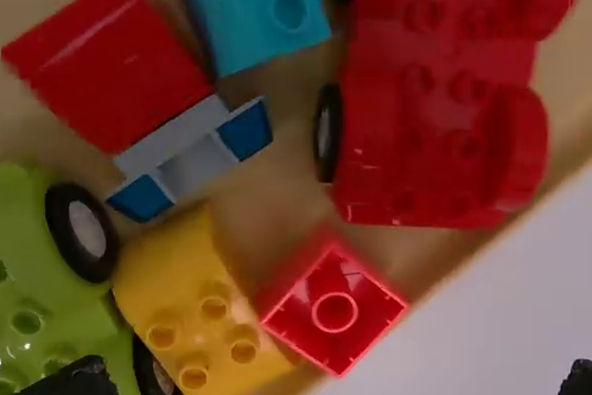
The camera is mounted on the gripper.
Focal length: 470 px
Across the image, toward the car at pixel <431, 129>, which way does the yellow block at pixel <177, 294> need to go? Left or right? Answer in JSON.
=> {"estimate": "right"}
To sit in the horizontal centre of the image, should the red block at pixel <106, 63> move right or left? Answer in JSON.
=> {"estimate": "right"}
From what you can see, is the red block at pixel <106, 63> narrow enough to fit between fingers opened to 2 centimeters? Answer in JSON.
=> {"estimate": false}
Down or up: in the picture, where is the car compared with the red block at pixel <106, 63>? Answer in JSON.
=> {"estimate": "down"}
